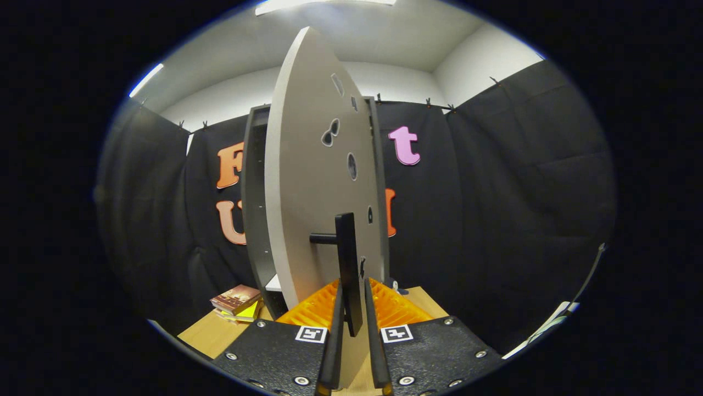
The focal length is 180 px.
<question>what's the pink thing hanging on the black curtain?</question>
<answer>It's a decorative letter t.</answer>
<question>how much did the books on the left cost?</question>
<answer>The photo doesn't show a price, so I can't tell.</answer>
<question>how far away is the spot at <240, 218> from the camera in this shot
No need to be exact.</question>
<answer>Roughly 834 mm</answer>
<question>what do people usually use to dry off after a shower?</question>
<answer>A towel</answer>
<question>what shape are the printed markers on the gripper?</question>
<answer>Square</answer>
